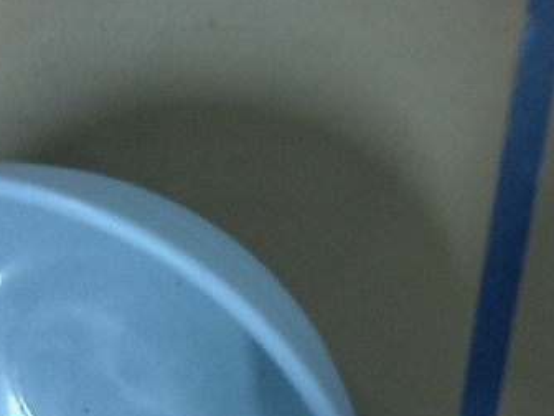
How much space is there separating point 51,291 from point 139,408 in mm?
38

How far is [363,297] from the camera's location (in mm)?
189

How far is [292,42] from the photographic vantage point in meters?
0.174

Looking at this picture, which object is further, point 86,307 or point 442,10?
point 86,307

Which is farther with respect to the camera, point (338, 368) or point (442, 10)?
point (338, 368)

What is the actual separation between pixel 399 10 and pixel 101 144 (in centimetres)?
7.7

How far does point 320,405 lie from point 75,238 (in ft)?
0.235

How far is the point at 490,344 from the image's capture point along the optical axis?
18.8cm

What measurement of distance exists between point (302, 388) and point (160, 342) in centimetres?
5.3

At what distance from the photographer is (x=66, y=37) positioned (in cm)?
18.1

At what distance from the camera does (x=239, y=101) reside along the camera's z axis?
18.0 cm

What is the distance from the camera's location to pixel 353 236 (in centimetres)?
18.5

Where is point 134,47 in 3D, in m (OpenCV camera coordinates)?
(-0.033, -0.037, 0.179)

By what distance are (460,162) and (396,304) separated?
3.8 cm

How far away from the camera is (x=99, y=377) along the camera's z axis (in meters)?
0.198

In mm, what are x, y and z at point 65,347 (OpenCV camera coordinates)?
(-53, 35, 196)

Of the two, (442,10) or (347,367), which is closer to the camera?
(442,10)

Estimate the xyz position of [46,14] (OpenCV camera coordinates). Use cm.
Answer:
(-5.3, -4.5, 18.0)

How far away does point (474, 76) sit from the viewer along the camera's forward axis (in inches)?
6.76

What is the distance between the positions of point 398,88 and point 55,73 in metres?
0.080

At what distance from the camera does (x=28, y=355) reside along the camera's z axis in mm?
199
